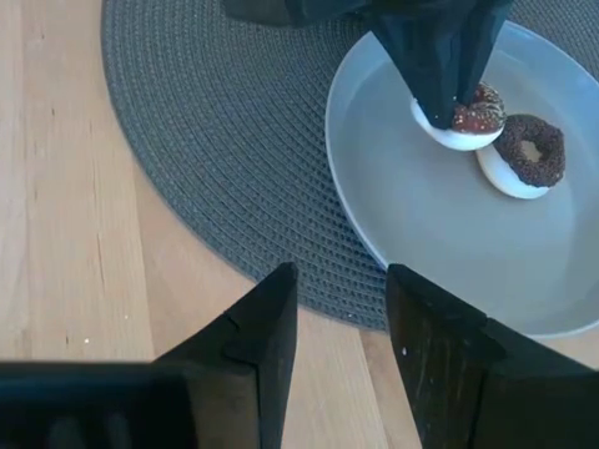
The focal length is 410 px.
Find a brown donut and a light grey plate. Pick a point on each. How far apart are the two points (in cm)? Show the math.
Brown donut: at (539, 173), depth: about 21.5 cm
Light grey plate: at (539, 260), depth: about 22.3 cm
Gap in the image plane: about 4.7 cm
Depth gap = 22.3 - 21.5 = 0.8 cm
Straight-line distance = sqrt(gap in the image plane^2 + depth gap^2) = sqrt(4.7^2 + 0.8^2) = 4.8 cm
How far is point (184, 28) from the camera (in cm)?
23.1
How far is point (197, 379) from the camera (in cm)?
4.0
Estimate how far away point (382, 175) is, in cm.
22.0
